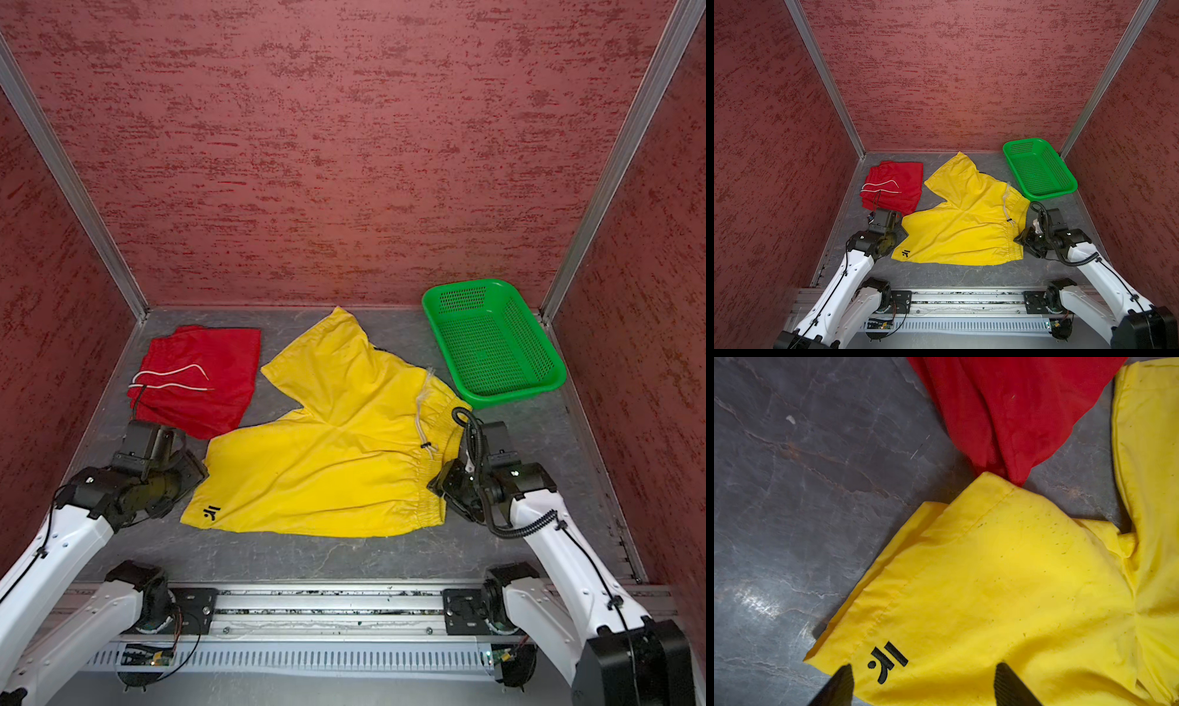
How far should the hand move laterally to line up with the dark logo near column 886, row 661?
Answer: Left by 29 mm.
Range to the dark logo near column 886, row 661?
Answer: 180 mm.
